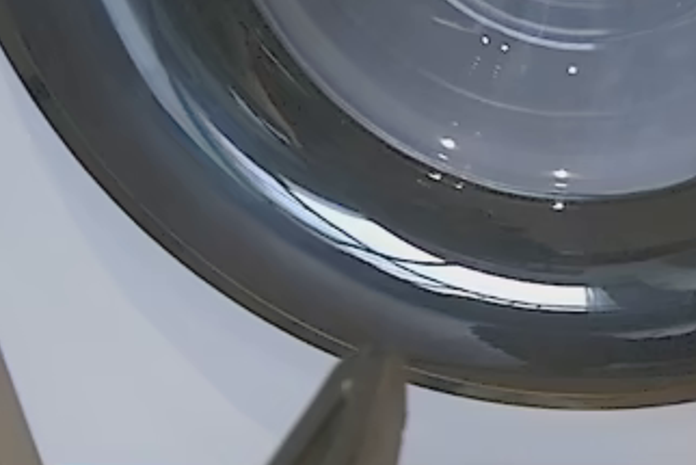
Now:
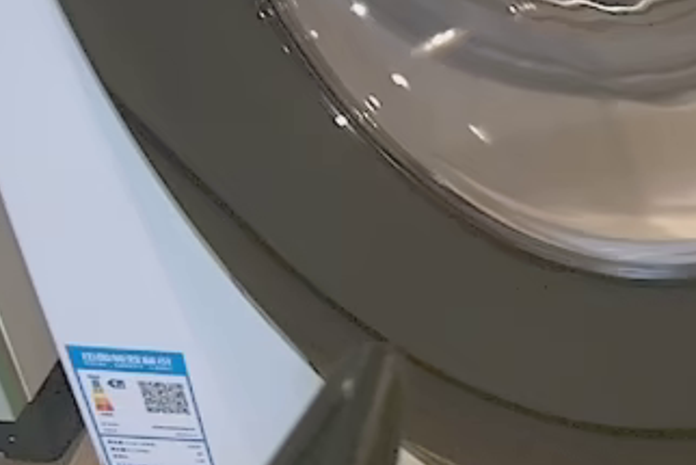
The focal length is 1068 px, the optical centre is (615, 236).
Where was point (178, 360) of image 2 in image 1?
out of view
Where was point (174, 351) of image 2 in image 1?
out of view
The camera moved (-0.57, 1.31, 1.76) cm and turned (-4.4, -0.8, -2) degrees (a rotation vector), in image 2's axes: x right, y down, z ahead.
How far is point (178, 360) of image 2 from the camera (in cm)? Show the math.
Match in image 1: out of view, so can't triangulate
Depth by eye ≈ 58.8 cm
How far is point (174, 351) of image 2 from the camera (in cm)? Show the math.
Match in image 1: out of view, so can't triangulate
Depth by eye ≈ 58.4 cm
